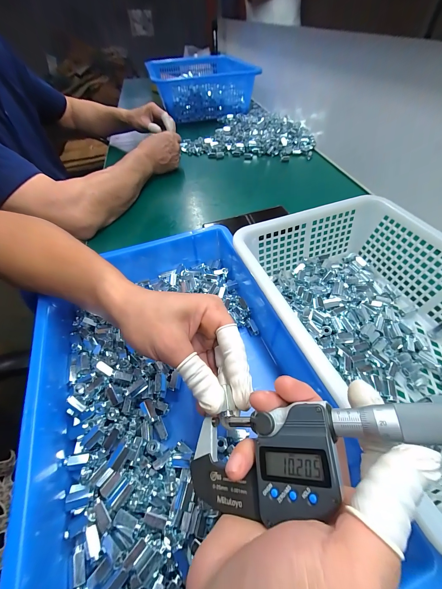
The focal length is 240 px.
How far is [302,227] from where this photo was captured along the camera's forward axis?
0.325 meters

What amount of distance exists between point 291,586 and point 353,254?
379 millimetres

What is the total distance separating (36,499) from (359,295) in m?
0.378

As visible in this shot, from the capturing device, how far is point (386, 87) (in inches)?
21.64

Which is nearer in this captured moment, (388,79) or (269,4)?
(388,79)

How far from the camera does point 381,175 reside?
786 mm

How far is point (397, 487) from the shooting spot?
95mm

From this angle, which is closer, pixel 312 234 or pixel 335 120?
pixel 312 234

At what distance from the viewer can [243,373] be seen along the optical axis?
170 mm

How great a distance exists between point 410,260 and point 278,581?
0.352 metres

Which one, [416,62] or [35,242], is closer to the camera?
[35,242]

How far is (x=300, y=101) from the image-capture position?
0.795 meters

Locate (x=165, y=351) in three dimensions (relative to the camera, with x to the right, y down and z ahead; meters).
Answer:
(-0.039, 0.040, 0.169)

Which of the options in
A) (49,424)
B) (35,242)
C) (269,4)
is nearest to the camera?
(49,424)

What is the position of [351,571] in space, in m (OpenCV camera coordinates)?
(0.044, 0.093, 0.080)

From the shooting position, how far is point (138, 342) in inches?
6.91

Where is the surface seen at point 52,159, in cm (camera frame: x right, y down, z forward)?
(-44.3, -35.7, 63.3)

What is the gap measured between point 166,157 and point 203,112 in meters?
0.417

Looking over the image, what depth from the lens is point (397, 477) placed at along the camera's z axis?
0.097 meters

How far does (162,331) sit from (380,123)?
0.838 m

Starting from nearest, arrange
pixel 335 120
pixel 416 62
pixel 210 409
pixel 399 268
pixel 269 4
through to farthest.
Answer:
pixel 210 409 < pixel 399 268 < pixel 416 62 < pixel 335 120 < pixel 269 4

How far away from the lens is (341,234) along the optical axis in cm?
35.8

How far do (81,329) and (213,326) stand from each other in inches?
7.70
